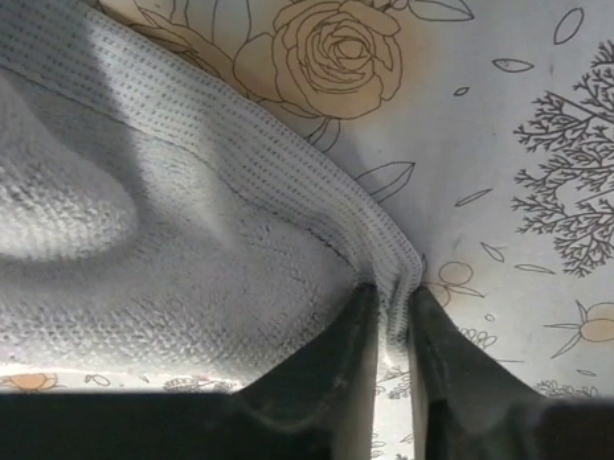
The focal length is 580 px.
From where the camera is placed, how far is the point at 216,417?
35 mm

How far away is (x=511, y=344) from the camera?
154mm

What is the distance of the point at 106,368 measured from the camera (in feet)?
0.378

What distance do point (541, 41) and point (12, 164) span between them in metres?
0.093

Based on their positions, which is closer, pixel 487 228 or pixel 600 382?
pixel 487 228

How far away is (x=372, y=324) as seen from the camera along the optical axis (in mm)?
119

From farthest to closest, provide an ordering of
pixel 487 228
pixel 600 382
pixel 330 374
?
1. pixel 600 382
2. pixel 487 228
3. pixel 330 374

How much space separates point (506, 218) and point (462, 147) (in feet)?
0.072

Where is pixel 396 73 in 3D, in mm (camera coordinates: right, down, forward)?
(18, -31, 113)

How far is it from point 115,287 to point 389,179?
2.37 inches

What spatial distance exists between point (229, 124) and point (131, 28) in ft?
0.085

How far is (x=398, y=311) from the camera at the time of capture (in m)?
0.146

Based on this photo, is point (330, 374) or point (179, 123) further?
point (179, 123)

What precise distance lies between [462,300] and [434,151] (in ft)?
0.149

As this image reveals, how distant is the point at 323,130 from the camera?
12.4 centimetres

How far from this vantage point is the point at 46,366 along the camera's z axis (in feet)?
0.361

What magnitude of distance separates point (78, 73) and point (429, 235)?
3.25 inches

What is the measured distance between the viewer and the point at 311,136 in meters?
0.126

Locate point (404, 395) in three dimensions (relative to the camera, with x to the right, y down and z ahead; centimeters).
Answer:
(3.0, 5.1, 17.3)

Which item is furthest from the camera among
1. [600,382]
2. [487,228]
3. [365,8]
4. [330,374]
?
[600,382]

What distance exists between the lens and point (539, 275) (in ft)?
0.450

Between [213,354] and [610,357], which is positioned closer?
[213,354]

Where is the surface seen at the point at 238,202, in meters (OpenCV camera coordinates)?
(-0.015, -0.006, 0.132)
